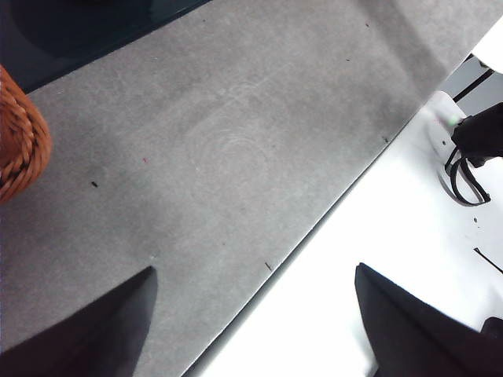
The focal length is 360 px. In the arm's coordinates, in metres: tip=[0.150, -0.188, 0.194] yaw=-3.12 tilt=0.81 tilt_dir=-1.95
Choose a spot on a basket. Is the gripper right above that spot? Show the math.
Basket: at (25, 137)
Going straight down, the gripper lands at: (172, 304)
Offset right in the image ≈ -0.103 m
Offset up in the image ≈ 0.086 m
Image right, in the arm's axes = (cos(yaw), sin(yaw)) = (cos(-3.12), sin(-3.12)) = (-1.000, -0.022)
Image up, in the arm's axes = (-sin(yaw), cos(yaw)) = (0.022, -1.000)
Move = offset right × image right + offset up × image up = -0.103 × (-1.000, -0.022) + 0.086 × (0.022, -1.000) = (0.105, -0.084) m
Target = tip + move = (0.150, -0.188) + (0.105, -0.084) = (0.255, -0.272) m
Length of the move = √(0.105² + (-0.084)²) = 0.134 m
Lined up (within 0.02 m)? 0.134 ≥ 0.02, so no
